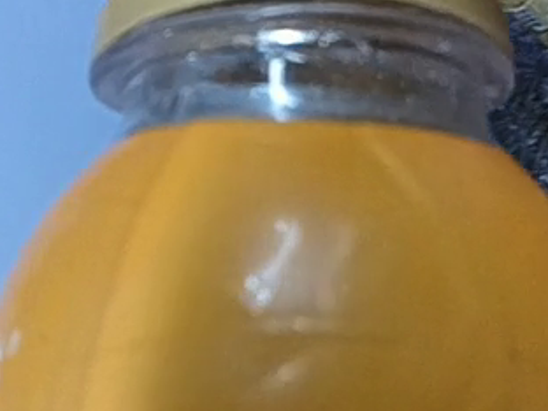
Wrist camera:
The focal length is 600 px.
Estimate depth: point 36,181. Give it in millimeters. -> about 616 mm
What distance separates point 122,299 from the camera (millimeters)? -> about 51 mm
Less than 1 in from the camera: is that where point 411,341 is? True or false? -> false
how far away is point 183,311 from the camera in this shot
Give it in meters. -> about 0.049 m
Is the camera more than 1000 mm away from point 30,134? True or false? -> false
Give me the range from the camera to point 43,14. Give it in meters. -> about 0.662 m
